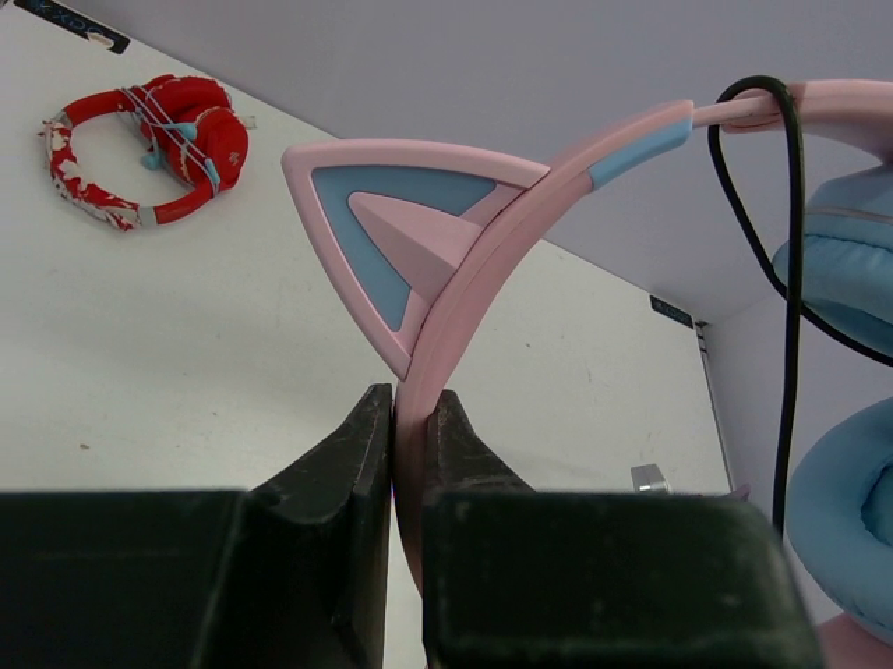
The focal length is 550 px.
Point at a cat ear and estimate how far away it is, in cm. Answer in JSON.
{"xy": [395, 212], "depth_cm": 10.7}
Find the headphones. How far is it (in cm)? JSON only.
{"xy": [184, 117], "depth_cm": 56.9}
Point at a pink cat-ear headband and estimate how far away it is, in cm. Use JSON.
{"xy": [420, 226], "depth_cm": 10.8}
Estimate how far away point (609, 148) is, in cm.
10.3
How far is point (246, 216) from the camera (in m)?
0.626
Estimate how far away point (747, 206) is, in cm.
81.0
